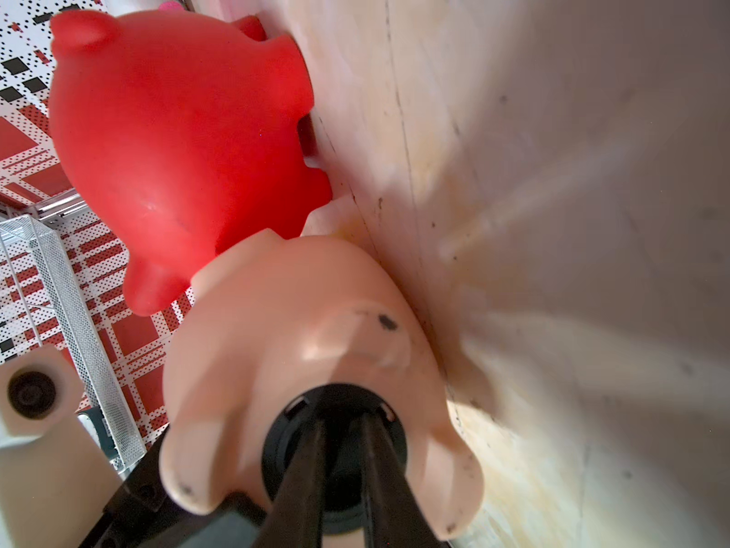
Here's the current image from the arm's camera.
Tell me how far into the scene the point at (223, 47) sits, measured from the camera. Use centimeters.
I'd say 10.7 cm.

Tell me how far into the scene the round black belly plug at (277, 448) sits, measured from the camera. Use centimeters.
I'd say 8.3 cm.

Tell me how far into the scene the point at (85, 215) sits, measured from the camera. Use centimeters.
I'd say 60.3 cm.

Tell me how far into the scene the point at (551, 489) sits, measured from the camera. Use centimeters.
I'd say 9.9 cm.

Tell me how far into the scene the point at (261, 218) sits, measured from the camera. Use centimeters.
I'd say 12.9 cm.

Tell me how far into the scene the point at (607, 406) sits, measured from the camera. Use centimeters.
I'd say 6.6 cm.

